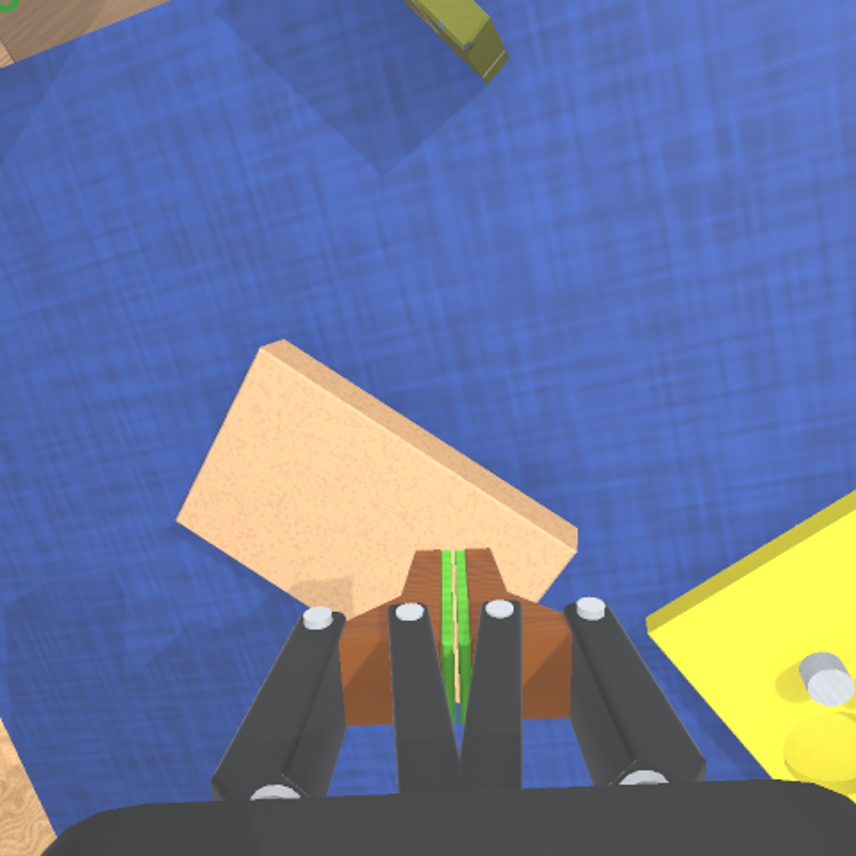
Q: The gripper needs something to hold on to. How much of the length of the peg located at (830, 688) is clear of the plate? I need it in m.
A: About 0.009 m
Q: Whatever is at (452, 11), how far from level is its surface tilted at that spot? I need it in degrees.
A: About 0 deg
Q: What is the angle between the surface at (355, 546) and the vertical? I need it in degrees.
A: About 90 deg
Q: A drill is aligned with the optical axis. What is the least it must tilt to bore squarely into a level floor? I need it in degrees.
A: About 21 deg
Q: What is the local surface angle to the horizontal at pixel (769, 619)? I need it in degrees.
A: About 0 deg
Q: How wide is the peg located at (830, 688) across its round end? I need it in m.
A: About 0.013 m
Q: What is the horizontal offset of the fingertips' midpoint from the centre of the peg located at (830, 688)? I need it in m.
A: About 0.119 m
